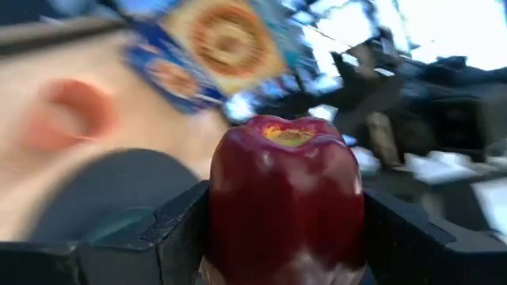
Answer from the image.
What's the fingertip-to-target distance if the target is the red fruit?

Around 1.3 inches to the red fruit.

